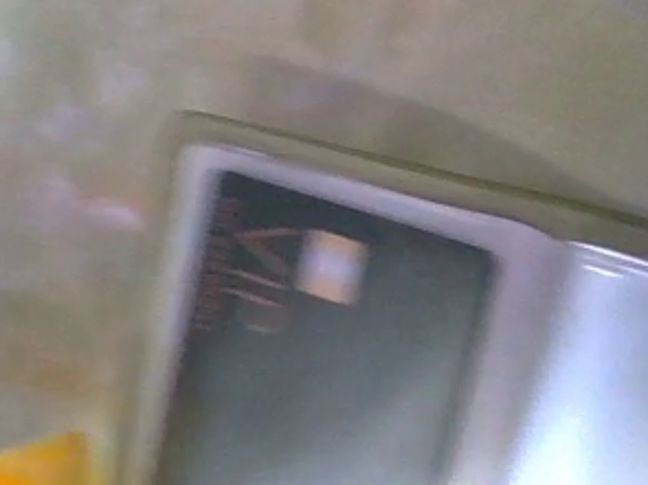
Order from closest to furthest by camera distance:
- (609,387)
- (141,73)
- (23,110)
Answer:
(609,387)
(141,73)
(23,110)

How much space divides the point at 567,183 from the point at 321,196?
4.6 centimetres

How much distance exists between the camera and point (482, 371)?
149mm

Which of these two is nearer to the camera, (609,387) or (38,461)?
(609,387)

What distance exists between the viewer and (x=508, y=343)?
0.485ft

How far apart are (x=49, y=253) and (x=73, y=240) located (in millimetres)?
10

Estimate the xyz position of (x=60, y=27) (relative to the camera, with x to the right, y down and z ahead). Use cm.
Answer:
(-6.7, -5.5, 22.4)

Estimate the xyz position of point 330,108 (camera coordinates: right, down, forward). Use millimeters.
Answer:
(2, -27, 172)

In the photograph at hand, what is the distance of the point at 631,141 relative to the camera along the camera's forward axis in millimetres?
135

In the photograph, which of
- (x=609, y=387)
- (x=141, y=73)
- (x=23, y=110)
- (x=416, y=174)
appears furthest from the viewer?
(x=23, y=110)

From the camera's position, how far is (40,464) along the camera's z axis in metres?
0.167

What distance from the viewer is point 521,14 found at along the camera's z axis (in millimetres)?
146

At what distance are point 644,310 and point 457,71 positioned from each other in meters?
0.054

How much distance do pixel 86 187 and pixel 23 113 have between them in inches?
1.31

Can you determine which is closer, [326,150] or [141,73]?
[326,150]

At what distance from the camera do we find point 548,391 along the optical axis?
0.471 ft

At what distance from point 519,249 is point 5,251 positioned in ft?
0.497

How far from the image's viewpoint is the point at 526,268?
143 millimetres

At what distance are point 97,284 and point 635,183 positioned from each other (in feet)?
0.440

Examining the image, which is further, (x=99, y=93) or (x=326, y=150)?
(x=99, y=93)

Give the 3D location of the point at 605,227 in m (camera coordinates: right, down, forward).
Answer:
(0.047, -0.003, 0.138)

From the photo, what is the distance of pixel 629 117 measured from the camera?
0.135m

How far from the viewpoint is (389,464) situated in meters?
0.156
